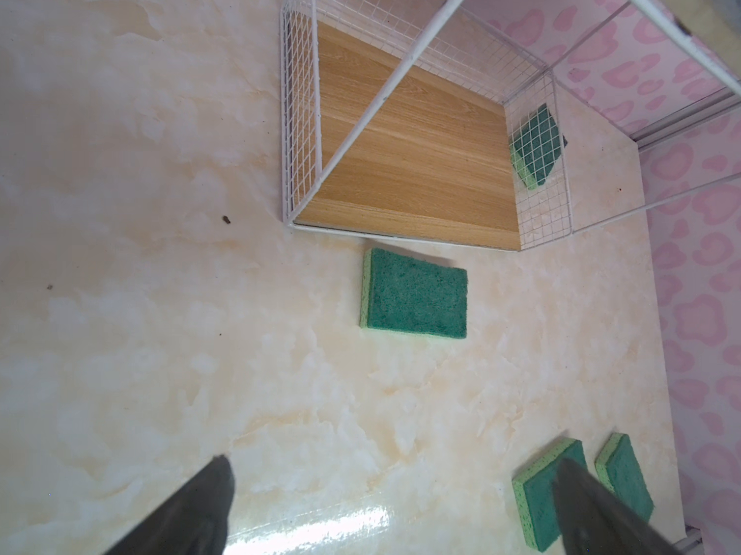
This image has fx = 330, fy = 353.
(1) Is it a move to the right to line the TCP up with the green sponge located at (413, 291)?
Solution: Yep.
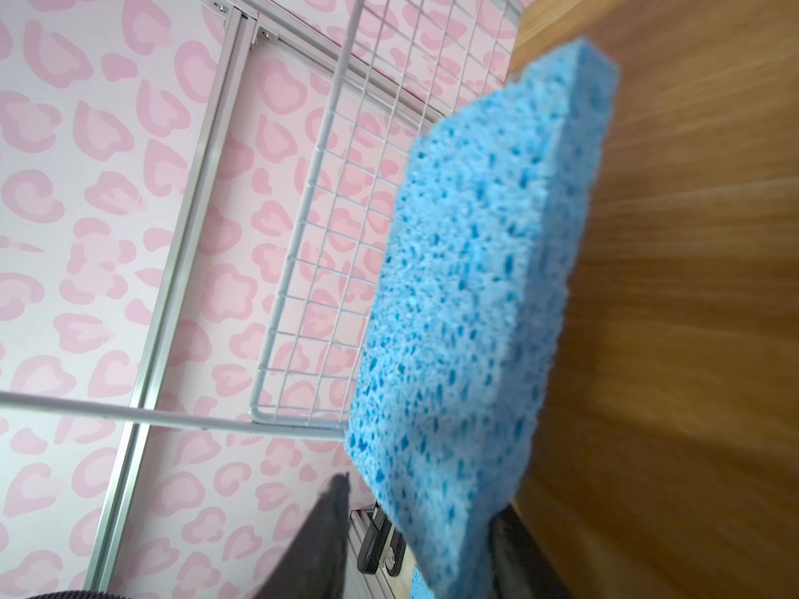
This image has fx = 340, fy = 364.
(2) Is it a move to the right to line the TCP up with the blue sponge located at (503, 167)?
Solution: Yep.
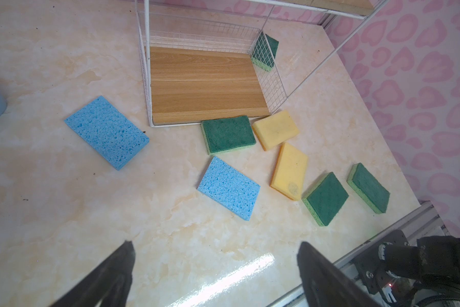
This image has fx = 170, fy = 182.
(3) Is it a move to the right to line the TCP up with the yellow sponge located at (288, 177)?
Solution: Yep.
